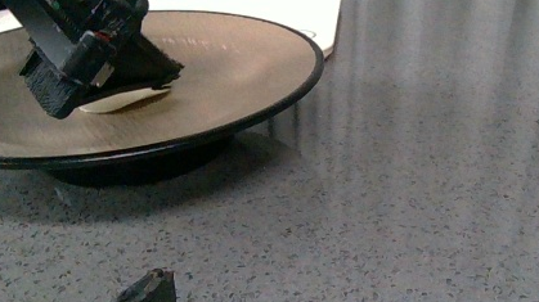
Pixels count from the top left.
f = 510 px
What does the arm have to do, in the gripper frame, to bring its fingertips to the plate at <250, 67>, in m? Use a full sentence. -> The fingertips will meet the plate at <250, 67> after a gripper-frame move of 0.062 metres to the left, 0.038 metres down and 0.244 metres forward.
